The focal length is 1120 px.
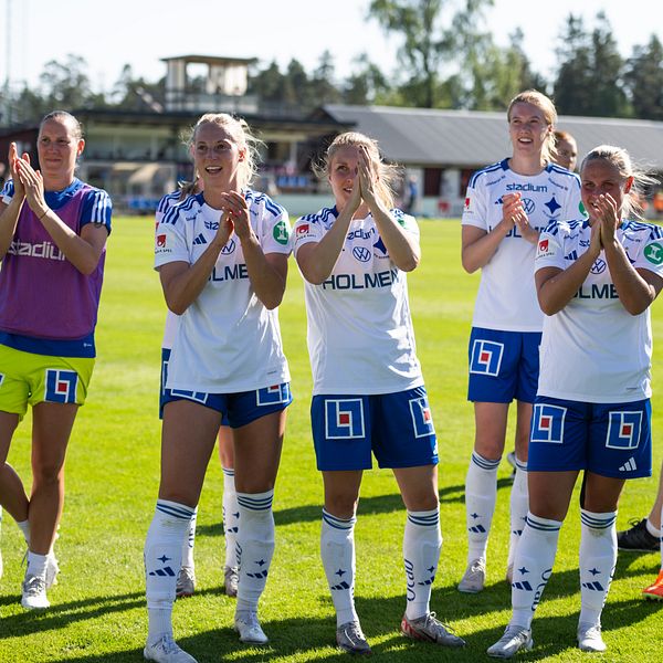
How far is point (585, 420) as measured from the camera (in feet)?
15.5

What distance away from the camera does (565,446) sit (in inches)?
185

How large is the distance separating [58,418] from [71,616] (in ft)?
3.05

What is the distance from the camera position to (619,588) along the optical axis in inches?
228

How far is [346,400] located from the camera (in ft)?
15.8

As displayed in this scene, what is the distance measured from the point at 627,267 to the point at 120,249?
25.0 metres

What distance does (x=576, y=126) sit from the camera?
75188mm

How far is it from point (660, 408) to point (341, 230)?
6.85 meters

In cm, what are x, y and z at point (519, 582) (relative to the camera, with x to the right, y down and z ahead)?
(82, 109, 484)

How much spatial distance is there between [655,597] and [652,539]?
35.7 inches

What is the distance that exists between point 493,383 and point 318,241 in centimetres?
151

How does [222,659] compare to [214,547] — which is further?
[214,547]

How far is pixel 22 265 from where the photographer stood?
5.29 meters

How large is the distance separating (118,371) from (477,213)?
6957 mm

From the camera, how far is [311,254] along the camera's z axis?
15.5 ft

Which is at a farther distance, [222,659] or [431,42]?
[431,42]

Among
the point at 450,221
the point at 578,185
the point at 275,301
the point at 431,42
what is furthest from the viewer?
the point at 431,42

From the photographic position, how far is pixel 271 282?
4.64 m

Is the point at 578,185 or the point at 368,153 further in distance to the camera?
the point at 578,185

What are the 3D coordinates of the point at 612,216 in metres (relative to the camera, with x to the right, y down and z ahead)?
(1.12, -0.46, 4.46)

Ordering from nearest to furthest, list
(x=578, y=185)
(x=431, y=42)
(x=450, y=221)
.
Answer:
(x=578, y=185) → (x=450, y=221) → (x=431, y=42)

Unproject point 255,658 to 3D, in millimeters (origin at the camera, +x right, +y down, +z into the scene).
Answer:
(-323, 1391, 4758)

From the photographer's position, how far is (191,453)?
4.64 m
